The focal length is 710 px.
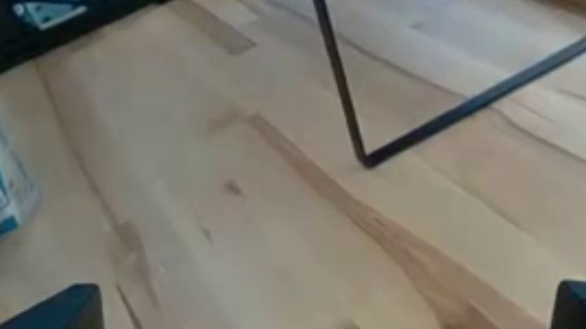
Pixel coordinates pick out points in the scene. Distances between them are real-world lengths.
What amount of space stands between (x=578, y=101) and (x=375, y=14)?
20.6 cm

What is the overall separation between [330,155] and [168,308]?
13.4cm

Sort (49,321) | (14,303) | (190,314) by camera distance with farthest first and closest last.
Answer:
(14,303)
(190,314)
(49,321)

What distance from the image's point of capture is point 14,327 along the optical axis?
0.08m

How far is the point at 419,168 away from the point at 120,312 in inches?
6.91

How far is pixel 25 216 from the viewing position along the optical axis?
45.3 centimetres

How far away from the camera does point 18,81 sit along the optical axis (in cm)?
66.2

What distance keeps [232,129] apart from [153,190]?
0.07 meters

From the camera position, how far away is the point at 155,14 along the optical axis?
27.80 inches

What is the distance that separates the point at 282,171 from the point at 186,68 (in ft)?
0.64

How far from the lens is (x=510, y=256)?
31.8 centimetres

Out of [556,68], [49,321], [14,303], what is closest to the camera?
[49,321]

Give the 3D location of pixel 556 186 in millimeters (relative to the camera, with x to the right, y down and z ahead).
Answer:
(127, 11, 346)

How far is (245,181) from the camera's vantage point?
422 mm

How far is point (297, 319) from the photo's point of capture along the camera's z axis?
0.32 m

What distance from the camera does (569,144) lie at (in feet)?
1.21

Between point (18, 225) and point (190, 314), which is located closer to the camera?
point (190, 314)

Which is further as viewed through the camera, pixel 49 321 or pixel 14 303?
pixel 14 303

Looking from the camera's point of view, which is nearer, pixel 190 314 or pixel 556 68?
pixel 190 314

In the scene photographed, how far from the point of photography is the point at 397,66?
1.590 ft

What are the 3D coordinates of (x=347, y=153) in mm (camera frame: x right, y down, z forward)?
(31, -6, 417)

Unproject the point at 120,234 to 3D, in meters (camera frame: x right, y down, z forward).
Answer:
(-0.102, 0.041, 0.413)

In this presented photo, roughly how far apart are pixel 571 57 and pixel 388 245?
0.18 meters
